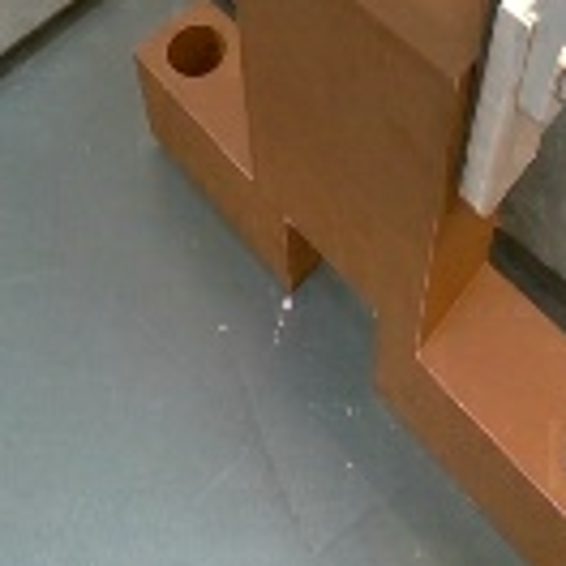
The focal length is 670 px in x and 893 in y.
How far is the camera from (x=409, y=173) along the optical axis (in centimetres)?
14.3

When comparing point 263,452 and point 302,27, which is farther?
point 263,452

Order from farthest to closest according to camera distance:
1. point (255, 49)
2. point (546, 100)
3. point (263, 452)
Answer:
point (263, 452), point (255, 49), point (546, 100)

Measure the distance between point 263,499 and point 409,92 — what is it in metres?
0.096

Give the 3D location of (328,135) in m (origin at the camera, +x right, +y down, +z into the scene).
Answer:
(0.011, -0.027, 0.163)

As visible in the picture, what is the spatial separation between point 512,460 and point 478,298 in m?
0.037

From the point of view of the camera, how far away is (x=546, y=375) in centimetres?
18.0

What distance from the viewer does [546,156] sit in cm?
19.7

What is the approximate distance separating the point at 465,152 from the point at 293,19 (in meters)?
0.045

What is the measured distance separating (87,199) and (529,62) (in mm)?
166

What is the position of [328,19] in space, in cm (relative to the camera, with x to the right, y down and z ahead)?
(1.0, -4.2, 13.9)

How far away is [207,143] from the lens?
22.6cm

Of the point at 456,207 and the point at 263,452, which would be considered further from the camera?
the point at 263,452

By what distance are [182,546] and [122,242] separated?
0.263 feet

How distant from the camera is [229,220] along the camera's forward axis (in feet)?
0.736

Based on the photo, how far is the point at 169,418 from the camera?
0.652 ft

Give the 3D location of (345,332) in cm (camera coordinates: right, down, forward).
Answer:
(1.9, 1.1, 20.7)

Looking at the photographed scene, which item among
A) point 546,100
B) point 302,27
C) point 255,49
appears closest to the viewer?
point 546,100

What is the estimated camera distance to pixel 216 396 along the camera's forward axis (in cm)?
20.1

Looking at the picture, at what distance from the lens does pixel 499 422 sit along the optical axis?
174 millimetres

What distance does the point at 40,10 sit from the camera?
0.870 feet

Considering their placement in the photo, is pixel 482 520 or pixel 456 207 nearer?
pixel 456 207
